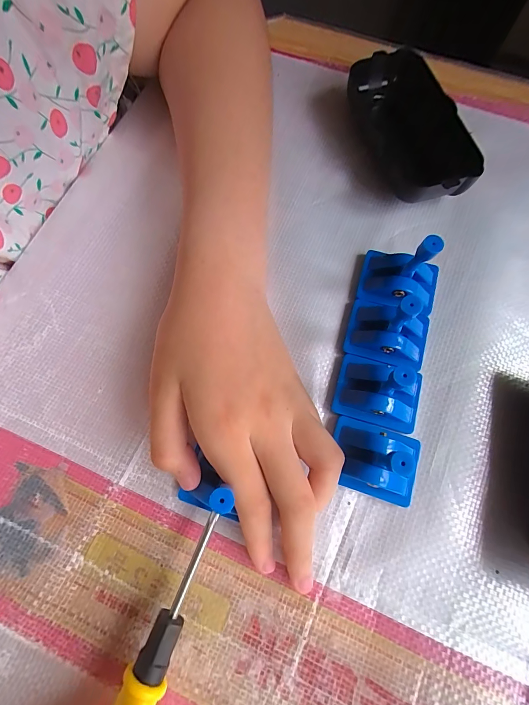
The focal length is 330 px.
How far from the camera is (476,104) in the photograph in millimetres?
242

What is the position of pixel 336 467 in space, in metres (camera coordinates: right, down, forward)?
(0.032, 0.050, 0.143)

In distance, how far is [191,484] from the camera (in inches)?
6.19

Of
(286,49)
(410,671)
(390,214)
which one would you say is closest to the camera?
(410,671)

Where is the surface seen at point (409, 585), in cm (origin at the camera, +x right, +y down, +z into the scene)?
(6.9, 11.1, 15.6)

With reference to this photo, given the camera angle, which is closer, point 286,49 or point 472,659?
point 472,659

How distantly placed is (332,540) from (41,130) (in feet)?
0.89

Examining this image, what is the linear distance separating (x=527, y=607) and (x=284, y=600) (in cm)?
11.4

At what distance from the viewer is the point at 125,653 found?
0.15 m

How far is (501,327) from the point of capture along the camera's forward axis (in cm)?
19.1

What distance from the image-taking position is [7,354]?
0.615 feet

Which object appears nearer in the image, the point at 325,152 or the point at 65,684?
the point at 65,684

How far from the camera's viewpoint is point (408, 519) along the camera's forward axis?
16.4 cm

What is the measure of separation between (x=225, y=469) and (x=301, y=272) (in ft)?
0.41

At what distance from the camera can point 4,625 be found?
0.502 ft

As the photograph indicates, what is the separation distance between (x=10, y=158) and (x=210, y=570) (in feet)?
0.80

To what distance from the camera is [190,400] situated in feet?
0.47

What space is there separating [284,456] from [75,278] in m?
0.17

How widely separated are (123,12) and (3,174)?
0.11 meters

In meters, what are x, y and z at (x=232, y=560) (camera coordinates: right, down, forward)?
(-0.016, 0.103, 0.161)

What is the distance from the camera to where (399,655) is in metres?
0.15

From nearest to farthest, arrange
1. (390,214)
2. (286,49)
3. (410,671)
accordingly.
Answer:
(410,671)
(390,214)
(286,49)
